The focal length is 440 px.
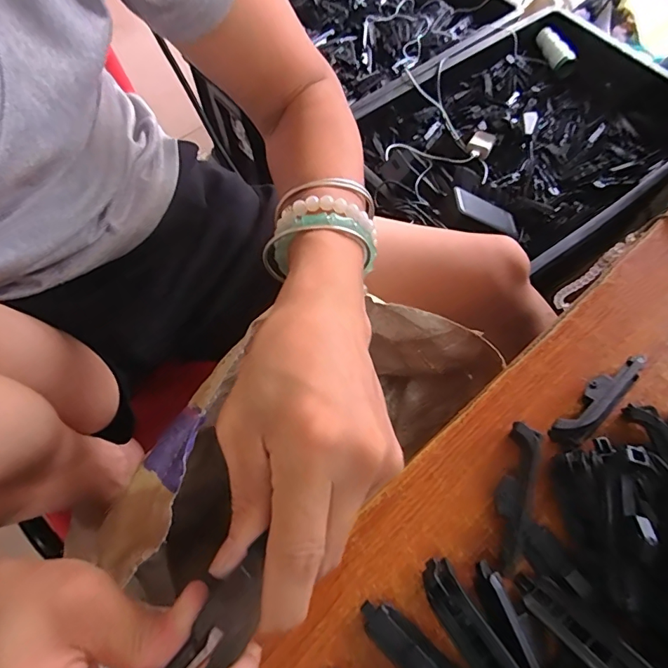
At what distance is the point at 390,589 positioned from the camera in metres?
0.221

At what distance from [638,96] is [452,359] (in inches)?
32.87

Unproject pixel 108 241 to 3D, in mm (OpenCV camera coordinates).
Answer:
(-156, -64, 308)

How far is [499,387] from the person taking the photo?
26.5 cm

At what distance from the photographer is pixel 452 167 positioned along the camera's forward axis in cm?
77.8

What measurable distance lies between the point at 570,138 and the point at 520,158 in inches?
4.47

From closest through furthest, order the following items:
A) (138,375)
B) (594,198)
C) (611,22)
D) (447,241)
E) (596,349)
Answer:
1. (596,349)
2. (138,375)
3. (447,241)
4. (594,198)
5. (611,22)

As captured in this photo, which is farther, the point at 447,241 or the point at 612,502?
the point at 447,241

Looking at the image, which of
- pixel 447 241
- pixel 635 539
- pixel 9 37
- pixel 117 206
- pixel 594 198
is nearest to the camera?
pixel 9 37

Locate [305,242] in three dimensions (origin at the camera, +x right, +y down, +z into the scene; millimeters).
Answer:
(-14, -45, 218)

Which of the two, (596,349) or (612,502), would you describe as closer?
(612,502)

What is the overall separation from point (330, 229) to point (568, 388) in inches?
6.72

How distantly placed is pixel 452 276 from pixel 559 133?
60.3cm

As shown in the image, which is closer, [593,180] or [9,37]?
[9,37]

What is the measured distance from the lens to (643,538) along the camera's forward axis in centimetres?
20.0

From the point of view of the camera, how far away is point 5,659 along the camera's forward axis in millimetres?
133

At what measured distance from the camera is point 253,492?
164 mm

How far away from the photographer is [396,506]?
23.8 centimetres

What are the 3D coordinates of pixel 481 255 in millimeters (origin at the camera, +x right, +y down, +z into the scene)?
(139, -74, 419)

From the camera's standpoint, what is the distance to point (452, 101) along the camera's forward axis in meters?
0.832

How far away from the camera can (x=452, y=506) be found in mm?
237

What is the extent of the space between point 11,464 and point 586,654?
276mm
